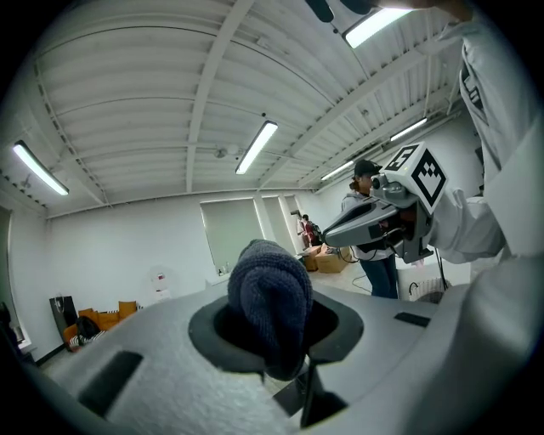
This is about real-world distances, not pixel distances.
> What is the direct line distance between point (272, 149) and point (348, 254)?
around 10 feet
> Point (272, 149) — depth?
around 8 feet
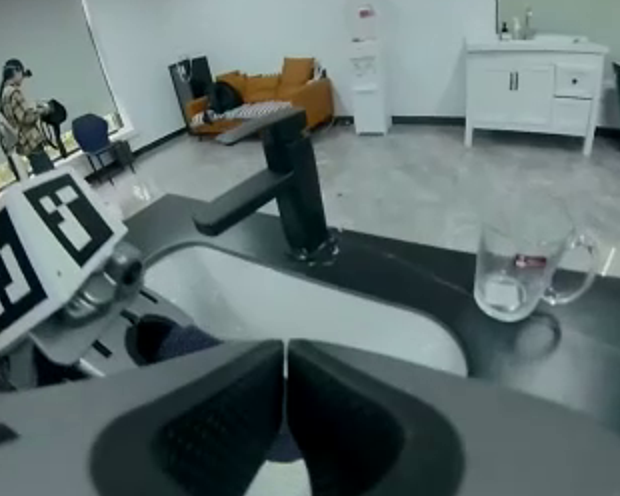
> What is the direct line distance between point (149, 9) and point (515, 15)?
around 14 feet
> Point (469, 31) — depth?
around 6 feet
